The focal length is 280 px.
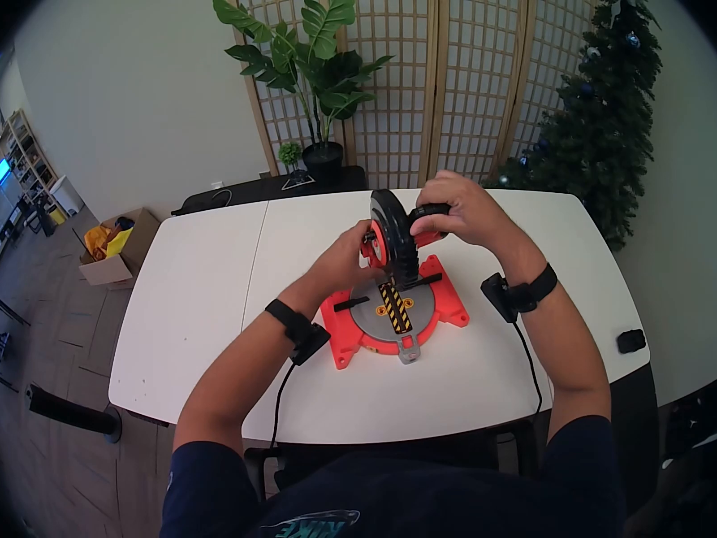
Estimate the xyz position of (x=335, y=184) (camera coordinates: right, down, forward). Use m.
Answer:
(-0.107, -0.389, 1.225)

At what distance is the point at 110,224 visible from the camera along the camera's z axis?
1.410 meters

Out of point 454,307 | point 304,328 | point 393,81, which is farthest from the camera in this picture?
point 393,81

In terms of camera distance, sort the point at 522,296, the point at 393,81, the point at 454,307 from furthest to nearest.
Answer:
the point at 393,81
the point at 454,307
the point at 522,296

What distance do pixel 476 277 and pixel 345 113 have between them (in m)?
0.868

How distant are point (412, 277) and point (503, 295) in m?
0.130

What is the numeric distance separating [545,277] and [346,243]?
11.18 inches

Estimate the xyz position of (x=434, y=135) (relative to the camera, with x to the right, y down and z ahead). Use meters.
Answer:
(0.361, -0.638, 1.168)

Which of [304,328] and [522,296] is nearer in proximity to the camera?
[522,296]

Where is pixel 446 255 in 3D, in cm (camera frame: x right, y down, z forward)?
(19.1, -2.9, 57.5)

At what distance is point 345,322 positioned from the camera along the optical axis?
46.9 cm

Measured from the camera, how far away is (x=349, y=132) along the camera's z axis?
3.863ft

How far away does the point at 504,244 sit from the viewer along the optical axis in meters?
0.280

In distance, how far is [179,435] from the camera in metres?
0.215

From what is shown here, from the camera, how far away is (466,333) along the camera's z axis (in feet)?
1.610

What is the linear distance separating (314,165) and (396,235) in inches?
37.98

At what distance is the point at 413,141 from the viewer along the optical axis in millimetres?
1211

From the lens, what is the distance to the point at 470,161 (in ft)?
4.264

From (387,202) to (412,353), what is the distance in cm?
25.1

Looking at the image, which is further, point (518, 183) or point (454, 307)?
point (518, 183)

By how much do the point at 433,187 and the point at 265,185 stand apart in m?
1.118

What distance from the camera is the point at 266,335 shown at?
31.7 cm
